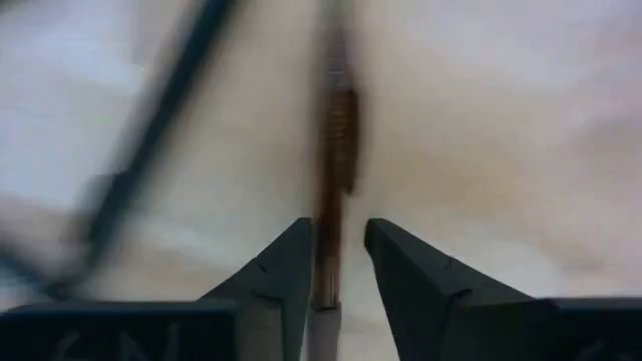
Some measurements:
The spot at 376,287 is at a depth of 10.2 cm.
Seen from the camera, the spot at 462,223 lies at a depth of 9.9 cm.
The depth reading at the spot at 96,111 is 8.8 cm.
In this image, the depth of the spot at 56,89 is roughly 8.6 cm.
